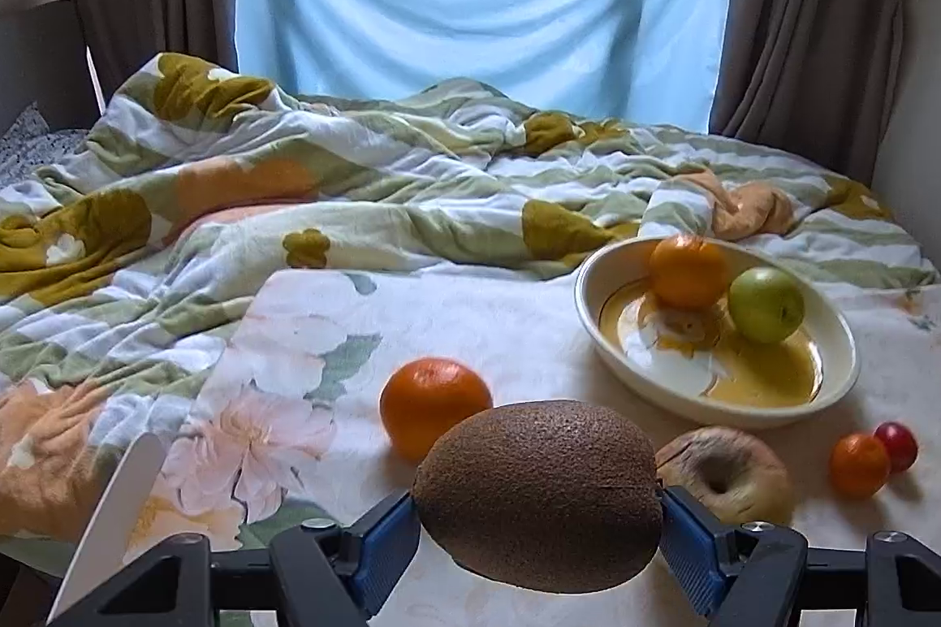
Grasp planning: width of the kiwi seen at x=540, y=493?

About 5.4 centimeters.

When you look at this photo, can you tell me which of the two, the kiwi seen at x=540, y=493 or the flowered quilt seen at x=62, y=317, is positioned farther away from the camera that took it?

the flowered quilt

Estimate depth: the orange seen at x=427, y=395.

I'd estimate 29.3 centimeters.

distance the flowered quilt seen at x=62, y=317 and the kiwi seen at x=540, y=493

82.8 centimeters or so.

